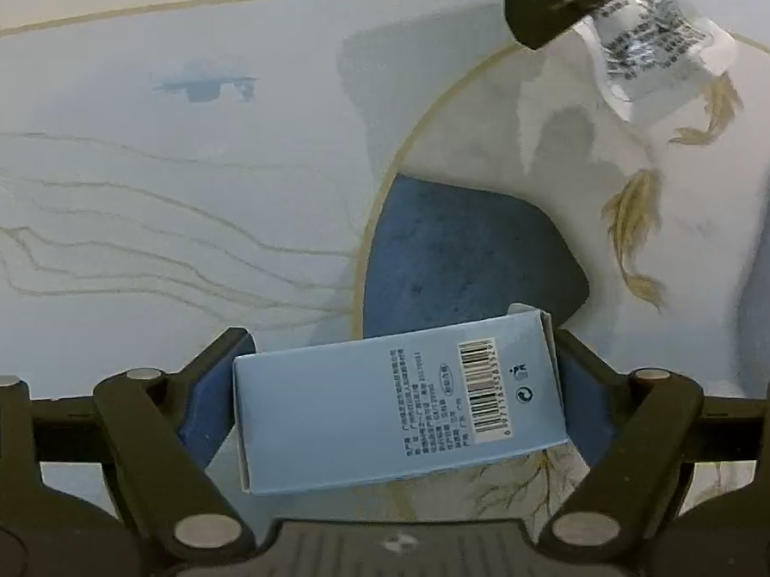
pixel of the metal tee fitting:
Not in view
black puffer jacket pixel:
Not in frame
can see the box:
Yes
